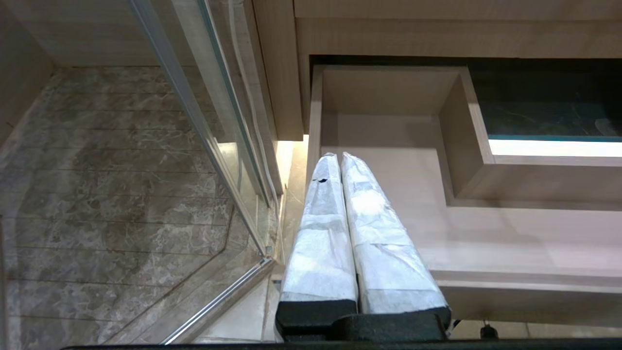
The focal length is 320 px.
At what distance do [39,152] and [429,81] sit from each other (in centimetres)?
107.2

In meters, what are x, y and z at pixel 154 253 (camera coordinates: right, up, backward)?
(-0.375, -0.171, -0.750)

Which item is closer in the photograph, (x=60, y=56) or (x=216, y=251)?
(x=216, y=251)

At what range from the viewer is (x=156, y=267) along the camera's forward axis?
73.3 cm

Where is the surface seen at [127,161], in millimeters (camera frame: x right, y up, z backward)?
(-526, 59, -895)

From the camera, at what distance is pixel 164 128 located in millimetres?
958

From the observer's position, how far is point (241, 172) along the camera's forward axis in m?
0.54

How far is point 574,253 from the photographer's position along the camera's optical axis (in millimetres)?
514

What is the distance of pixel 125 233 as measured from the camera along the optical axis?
30.63 inches

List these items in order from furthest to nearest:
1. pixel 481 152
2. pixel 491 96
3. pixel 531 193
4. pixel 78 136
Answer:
pixel 78 136 → pixel 491 96 → pixel 531 193 → pixel 481 152

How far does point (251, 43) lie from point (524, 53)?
428 mm

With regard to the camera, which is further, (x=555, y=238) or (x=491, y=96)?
(x=491, y=96)

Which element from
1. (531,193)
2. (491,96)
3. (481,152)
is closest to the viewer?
(481,152)

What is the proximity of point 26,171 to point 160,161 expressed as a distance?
0.37 m

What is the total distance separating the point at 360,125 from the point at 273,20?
0.891 feet

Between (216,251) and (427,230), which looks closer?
(427,230)

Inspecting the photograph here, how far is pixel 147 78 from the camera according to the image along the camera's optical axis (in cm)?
107.0

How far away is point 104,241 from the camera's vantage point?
2.520 ft

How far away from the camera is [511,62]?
2.595 ft

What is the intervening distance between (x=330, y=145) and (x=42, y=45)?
109.3 cm

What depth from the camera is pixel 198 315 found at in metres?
0.67

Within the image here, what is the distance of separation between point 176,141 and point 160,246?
32.5 cm

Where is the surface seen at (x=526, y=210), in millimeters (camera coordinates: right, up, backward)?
(372, -49, -553)
